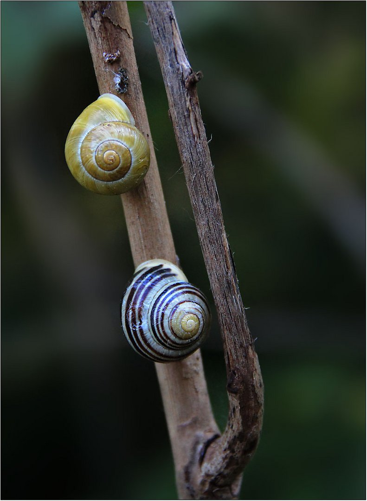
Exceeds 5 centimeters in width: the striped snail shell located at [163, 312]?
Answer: No
